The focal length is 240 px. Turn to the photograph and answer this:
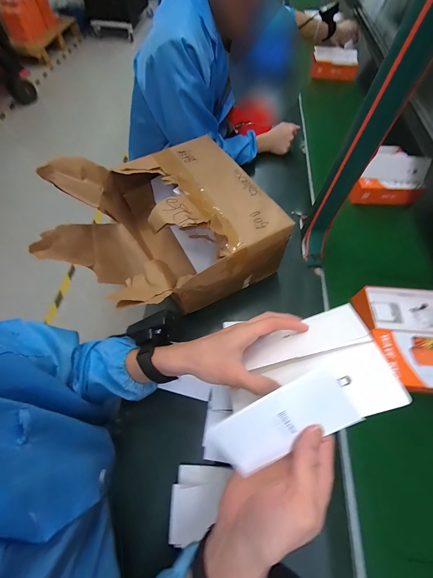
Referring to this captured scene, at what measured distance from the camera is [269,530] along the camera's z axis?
18.5 cm

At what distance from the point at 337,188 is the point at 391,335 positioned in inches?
11.68

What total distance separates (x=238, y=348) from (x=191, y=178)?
15.14 inches

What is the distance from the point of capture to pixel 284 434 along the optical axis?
0.22 meters

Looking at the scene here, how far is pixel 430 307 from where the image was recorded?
0.51 metres

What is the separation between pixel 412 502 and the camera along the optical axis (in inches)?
16.37

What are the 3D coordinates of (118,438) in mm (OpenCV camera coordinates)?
(-178, 272, 438)

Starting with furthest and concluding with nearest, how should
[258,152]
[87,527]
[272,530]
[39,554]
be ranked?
[258,152] > [87,527] > [39,554] > [272,530]

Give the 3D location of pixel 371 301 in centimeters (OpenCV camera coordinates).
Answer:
(32.6, 2.5, 50.5)

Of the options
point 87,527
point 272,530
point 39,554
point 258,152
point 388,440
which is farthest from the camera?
point 258,152

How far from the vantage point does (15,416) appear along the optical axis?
0.24 metres

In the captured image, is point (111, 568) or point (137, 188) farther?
point (137, 188)

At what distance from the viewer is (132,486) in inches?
16.21

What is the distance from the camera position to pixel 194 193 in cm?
47.7

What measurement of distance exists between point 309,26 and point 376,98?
94.7 centimetres

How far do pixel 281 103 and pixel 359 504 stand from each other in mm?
1231

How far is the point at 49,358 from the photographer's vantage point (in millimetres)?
349

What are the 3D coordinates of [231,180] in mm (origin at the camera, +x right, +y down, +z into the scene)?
(30, -220, 491)

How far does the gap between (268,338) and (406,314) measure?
35.4 cm

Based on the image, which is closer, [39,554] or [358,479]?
[39,554]

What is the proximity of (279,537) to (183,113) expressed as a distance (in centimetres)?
75.7

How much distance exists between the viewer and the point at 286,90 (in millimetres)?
915

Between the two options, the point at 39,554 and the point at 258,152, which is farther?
the point at 258,152
